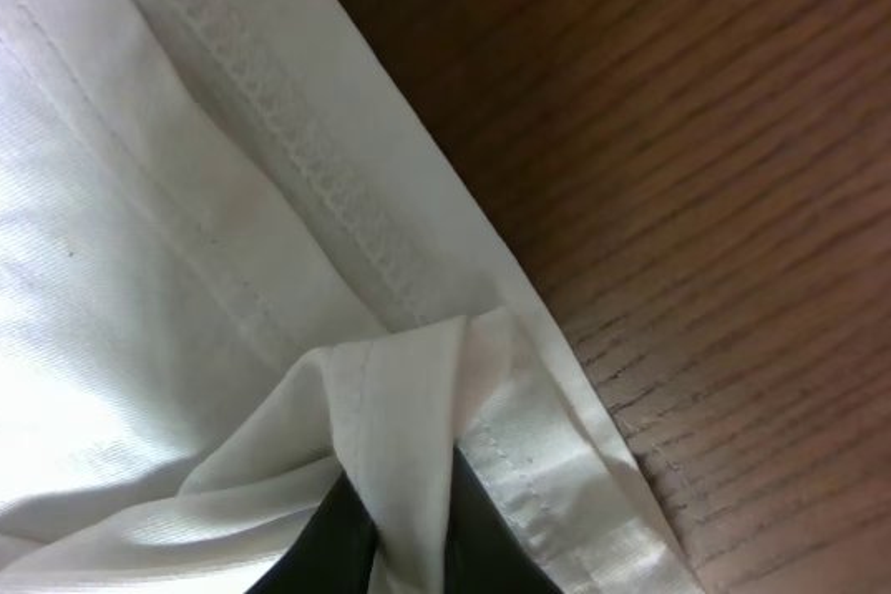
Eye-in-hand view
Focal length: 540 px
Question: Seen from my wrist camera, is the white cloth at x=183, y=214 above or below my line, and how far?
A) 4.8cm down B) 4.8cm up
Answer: B

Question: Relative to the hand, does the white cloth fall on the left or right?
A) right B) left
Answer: B

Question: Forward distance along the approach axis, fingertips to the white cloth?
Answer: 0.8cm

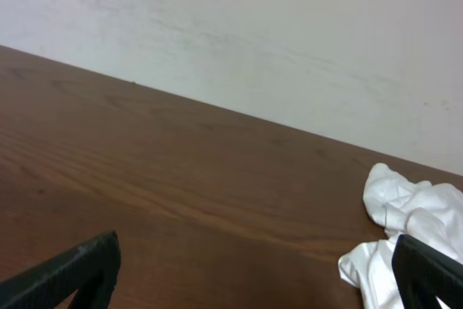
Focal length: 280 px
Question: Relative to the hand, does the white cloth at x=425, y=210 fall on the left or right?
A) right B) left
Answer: A

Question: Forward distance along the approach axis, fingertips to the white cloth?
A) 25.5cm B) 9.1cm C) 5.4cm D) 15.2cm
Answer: A

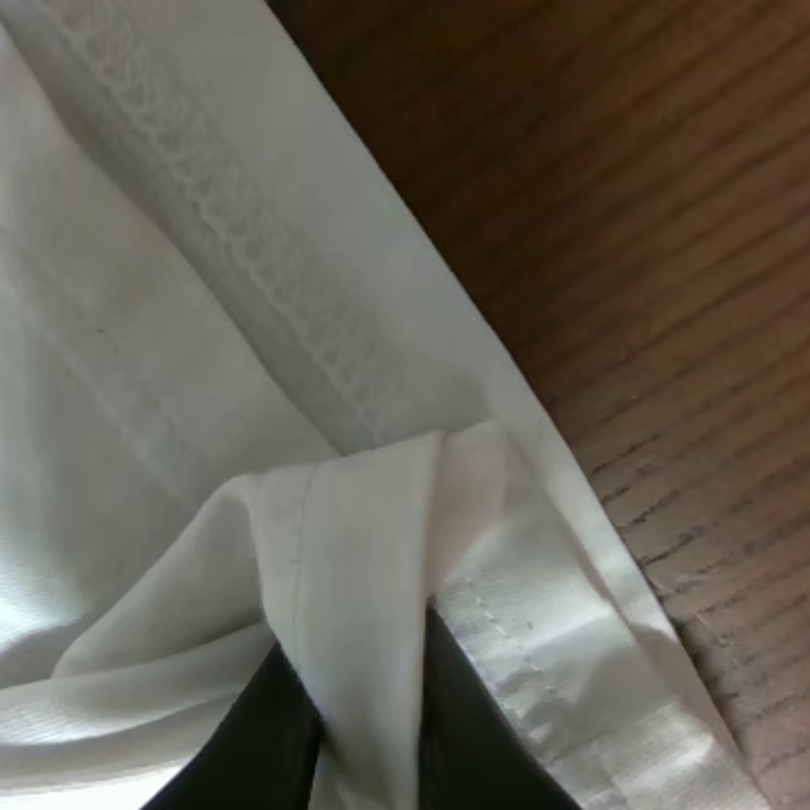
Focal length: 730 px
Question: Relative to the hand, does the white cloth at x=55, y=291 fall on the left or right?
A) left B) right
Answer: A

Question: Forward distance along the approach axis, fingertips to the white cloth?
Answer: 1.0cm

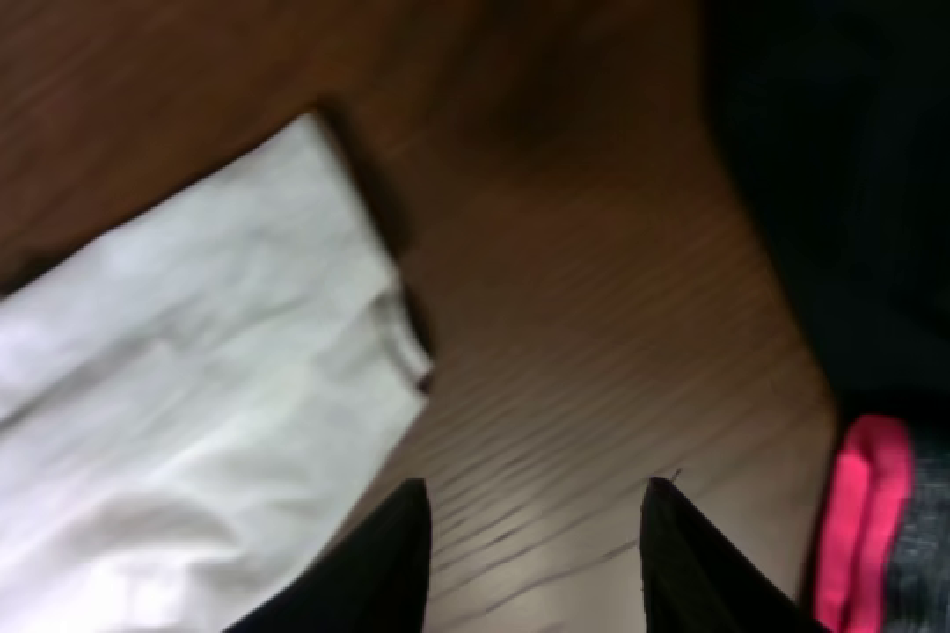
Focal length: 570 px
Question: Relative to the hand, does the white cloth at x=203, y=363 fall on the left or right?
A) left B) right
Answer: A

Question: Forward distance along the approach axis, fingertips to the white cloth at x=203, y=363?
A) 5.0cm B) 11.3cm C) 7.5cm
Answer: B

